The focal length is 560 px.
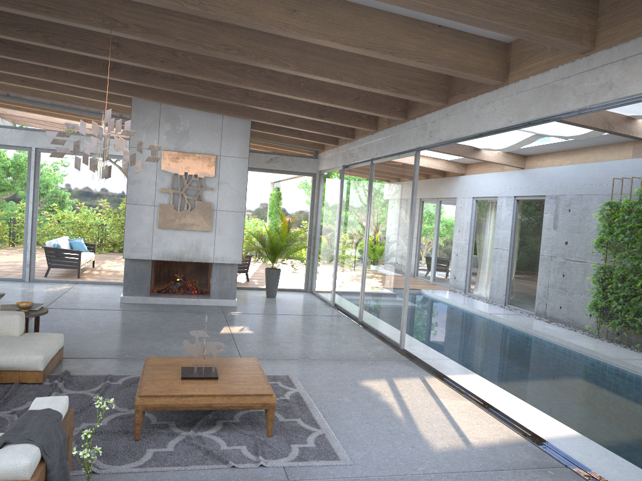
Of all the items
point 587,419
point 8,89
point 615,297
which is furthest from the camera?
point 8,89

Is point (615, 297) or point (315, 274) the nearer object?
point (615, 297)

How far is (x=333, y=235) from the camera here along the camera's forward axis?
1107 centimetres

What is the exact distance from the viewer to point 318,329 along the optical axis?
857 cm

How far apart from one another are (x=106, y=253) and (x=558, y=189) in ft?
30.3

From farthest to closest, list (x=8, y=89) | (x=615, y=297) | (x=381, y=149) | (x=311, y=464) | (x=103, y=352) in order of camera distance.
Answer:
(x=8, y=89), (x=615, y=297), (x=381, y=149), (x=103, y=352), (x=311, y=464)

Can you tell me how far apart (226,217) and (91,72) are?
333cm

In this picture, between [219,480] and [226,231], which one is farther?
[226,231]

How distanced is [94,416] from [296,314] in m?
5.44

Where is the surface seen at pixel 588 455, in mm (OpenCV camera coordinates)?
(2150, 1732, 4470)

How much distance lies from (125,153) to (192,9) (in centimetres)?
133

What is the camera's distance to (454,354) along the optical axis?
788 cm

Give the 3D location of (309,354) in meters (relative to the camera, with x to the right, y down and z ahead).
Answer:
(-0.15, 1.44, 7.04)

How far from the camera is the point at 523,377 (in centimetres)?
688

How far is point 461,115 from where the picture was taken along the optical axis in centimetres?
609

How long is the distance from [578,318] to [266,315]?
571 centimetres

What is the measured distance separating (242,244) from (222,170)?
54.1 inches

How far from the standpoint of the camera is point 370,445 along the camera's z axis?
4.35 metres

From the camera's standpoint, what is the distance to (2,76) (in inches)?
368

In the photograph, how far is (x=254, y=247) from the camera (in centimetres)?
1126

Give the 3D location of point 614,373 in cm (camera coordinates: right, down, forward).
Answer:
(393, 178, 744)

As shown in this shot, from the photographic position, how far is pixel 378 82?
616 centimetres

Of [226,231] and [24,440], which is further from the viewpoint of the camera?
[226,231]
